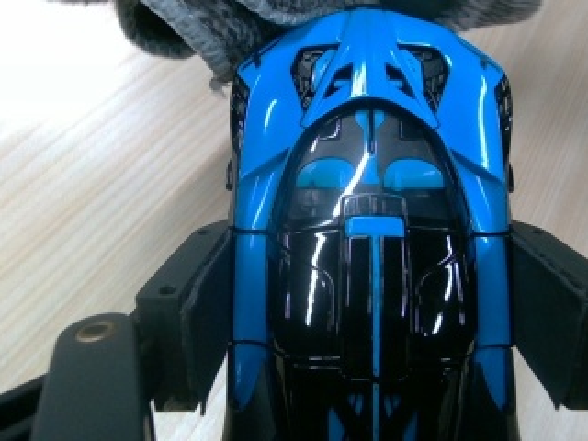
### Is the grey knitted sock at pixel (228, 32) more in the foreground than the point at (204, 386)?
nope

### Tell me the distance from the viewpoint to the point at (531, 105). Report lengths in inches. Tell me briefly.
The camera is separated from the point at (531, 105) by 8.1in.

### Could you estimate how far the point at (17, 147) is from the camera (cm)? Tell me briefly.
The point at (17, 147) appears at a camera distance of 19.7cm.

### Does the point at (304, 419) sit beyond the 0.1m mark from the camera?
nope

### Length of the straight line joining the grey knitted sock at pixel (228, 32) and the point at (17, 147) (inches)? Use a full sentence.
A straight line from the grey knitted sock at pixel (228, 32) to the point at (17, 147) would be 5.7in long.

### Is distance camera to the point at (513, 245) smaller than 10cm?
yep

